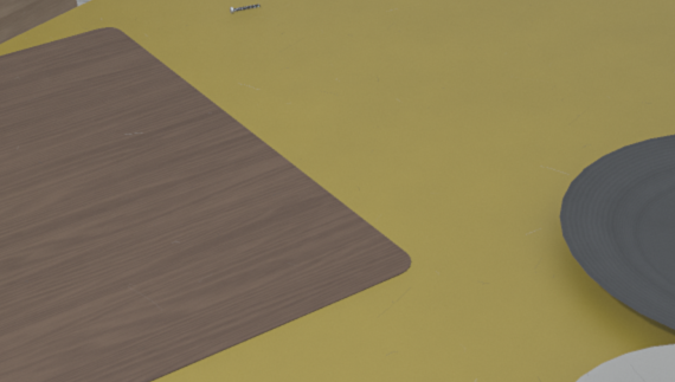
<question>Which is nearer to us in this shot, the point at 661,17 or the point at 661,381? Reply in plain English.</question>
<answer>The nearer one is the point at 661,381.</answer>
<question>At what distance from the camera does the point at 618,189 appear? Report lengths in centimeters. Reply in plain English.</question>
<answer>It's 67.7 centimetres away.</answer>
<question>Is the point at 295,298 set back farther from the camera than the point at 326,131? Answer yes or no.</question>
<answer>No</answer>
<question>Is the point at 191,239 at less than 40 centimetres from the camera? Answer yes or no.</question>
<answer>No</answer>
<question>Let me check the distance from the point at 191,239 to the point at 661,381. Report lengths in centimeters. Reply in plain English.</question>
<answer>That's roughly 28.4 centimetres.</answer>
